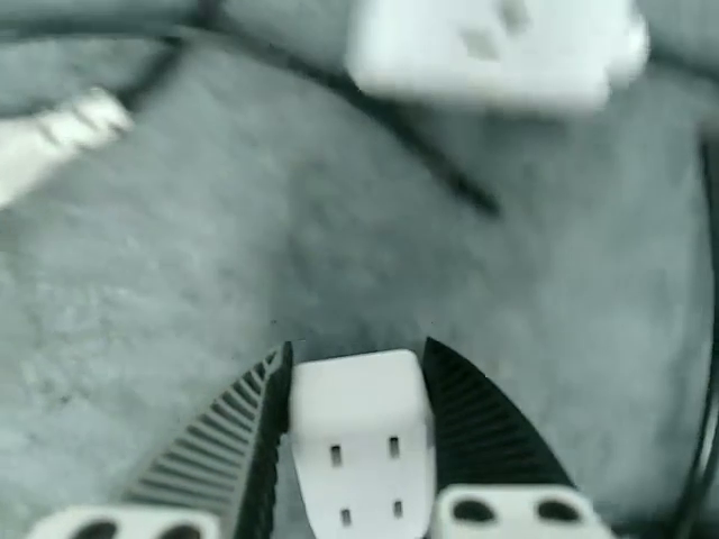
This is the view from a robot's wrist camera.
Q1. Report the depth value at the white plug at (x=56, y=133). Report lengths in cm.
A1. 10.3 centimetres

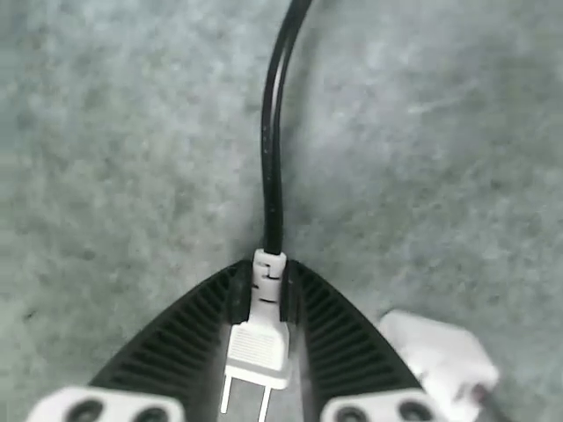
Q2. Report the depth value at the point at (x=7, y=115). Report lengths in cm.
A2. 9.9 centimetres

